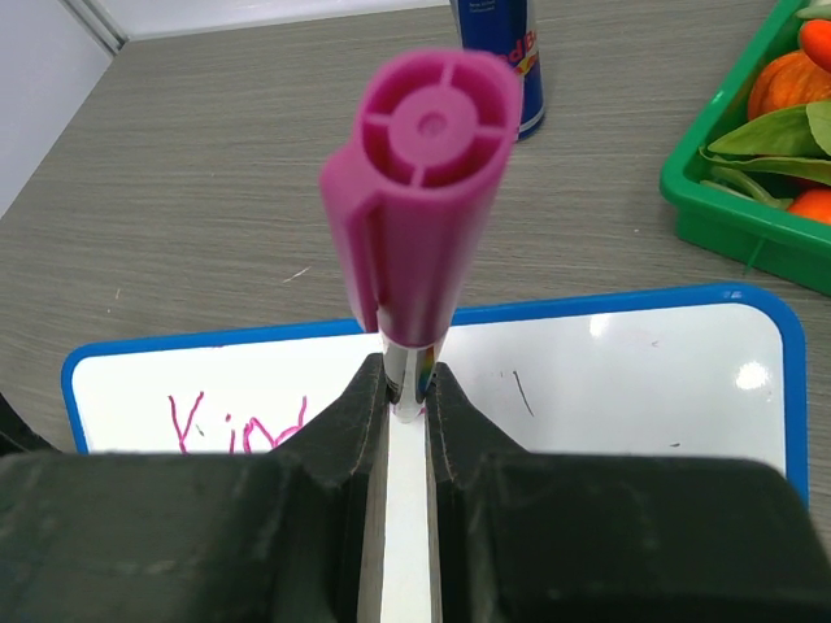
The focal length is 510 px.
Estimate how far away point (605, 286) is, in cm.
33.1
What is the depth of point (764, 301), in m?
0.163
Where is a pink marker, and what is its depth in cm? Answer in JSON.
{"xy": [408, 188], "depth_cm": 4.5}
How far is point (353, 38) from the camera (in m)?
0.534
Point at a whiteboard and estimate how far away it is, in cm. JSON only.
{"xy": [682, 370], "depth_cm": 17.2}
